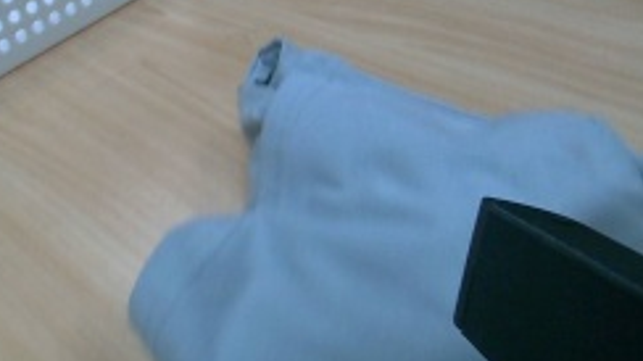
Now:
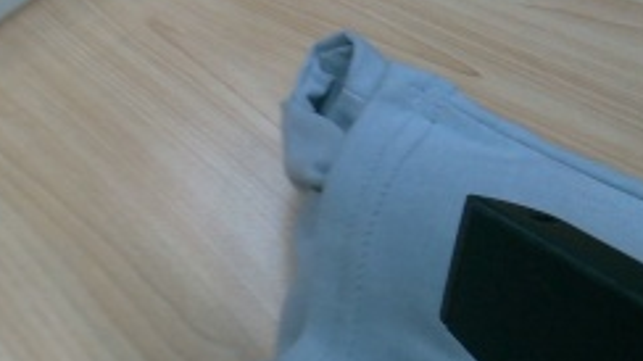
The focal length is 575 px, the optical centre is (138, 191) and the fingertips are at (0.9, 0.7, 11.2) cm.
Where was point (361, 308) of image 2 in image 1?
[290, 182]
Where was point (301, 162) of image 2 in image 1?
[249, 112]
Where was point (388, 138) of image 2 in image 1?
[300, 89]
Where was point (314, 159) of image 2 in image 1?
[257, 108]
